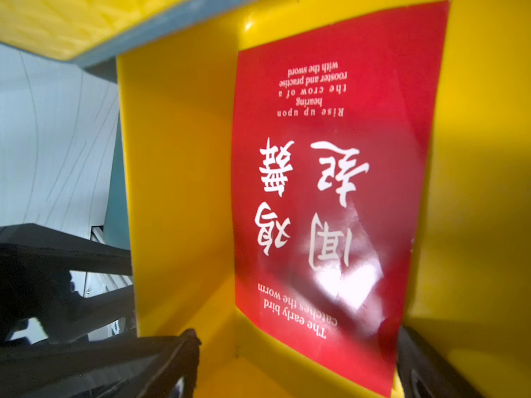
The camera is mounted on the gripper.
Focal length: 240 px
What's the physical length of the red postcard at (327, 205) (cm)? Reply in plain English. Measured end to end, the red postcard at (327, 205) is approximately 13.8 cm.
